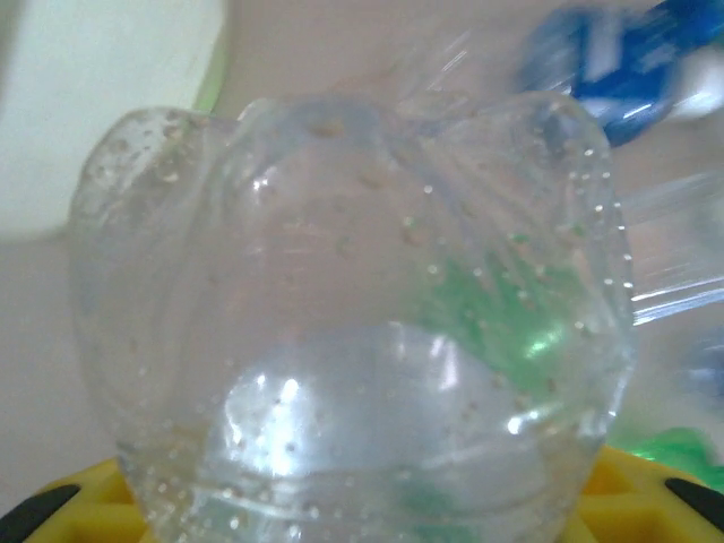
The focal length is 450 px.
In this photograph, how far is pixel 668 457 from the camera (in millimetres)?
220

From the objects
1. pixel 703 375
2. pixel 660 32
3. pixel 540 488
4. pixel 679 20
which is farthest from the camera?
pixel 703 375

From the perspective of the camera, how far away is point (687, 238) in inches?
9.73

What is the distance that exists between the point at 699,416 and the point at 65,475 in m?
0.331

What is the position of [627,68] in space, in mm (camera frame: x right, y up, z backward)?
(111, 85, -184)

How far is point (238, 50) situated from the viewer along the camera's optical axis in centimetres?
23.8

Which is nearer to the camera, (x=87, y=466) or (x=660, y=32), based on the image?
(x=660, y=32)

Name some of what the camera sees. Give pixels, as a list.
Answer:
- clear plastic bottle (351, 339)

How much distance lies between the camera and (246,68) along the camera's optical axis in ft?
0.778

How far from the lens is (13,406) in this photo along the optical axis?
0.713 ft

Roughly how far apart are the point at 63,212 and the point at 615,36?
25.3 centimetres

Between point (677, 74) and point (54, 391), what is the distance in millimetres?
328

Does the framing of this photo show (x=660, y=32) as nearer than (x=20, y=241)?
Yes

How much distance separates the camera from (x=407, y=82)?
0.243 meters

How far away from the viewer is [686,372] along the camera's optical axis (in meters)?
0.240

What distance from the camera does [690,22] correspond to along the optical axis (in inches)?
8.39

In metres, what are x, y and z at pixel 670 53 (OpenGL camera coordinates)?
(0.131, 0.092, -0.187)

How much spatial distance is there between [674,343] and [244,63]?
27.9cm
